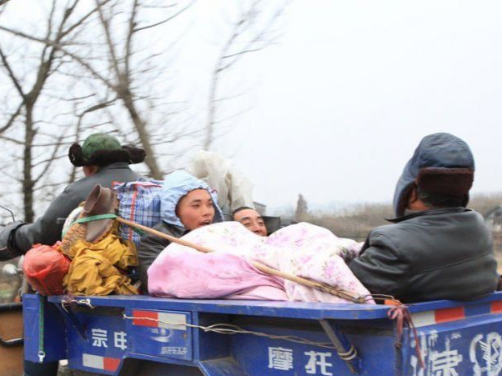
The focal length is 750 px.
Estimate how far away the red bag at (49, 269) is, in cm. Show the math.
Edge pixels: (46, 245), (46, 295)
Physical span ≈ 27.0 cm
Apparent span = 295 - 245 = 50 px
Depth = focal length · physical span / apparent span = 750 · 27.0 / 50 = 405.0 cm
